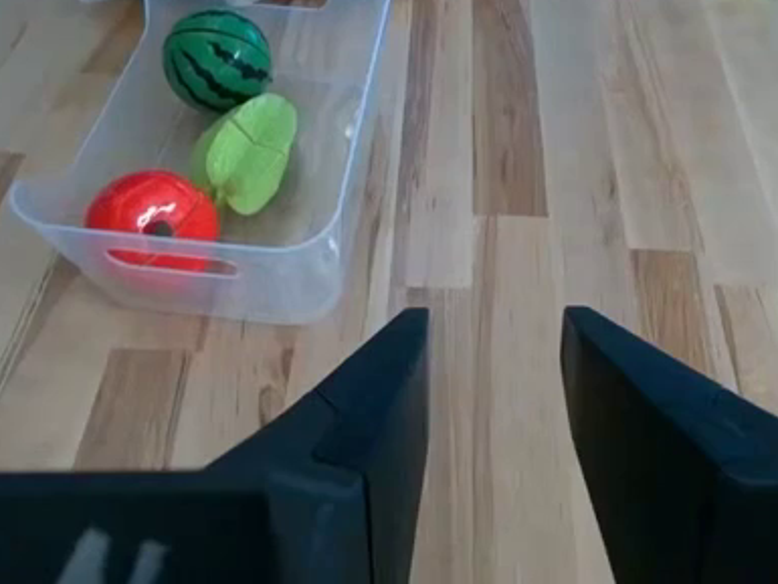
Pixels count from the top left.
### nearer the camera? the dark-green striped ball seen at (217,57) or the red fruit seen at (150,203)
Pretty sure it's the red fruit.

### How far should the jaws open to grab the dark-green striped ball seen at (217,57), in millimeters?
57mm, roughly.

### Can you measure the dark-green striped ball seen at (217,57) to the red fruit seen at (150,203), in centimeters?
Around 10.3cm, point to point.

